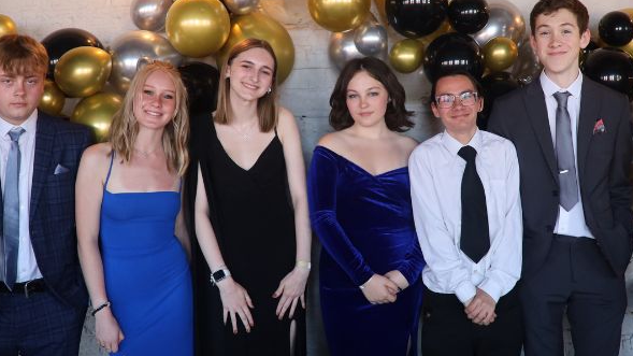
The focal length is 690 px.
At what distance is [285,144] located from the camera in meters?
2.53

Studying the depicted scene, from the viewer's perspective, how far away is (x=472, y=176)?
2.32 m

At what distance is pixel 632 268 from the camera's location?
320 cm

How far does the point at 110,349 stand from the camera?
2.42m

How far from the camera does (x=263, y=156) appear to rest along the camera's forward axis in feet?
8.11

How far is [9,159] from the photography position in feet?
7.55

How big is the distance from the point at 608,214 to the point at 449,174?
538 mm

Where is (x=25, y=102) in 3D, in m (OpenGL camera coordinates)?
(-0.96, 0.25, -2.28)

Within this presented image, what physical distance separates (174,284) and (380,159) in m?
0.84

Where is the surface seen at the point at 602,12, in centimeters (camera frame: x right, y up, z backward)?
(129, 75, -307)

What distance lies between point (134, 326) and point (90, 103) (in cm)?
86

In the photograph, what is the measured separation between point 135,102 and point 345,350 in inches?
44.8

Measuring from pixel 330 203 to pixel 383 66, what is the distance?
54cm

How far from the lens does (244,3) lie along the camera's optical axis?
2727mm

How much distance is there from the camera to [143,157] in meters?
2.41

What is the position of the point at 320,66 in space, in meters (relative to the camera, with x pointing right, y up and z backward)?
(0.02, 0.50, -3.08)

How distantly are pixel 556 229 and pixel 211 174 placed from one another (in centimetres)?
119

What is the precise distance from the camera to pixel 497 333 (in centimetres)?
232
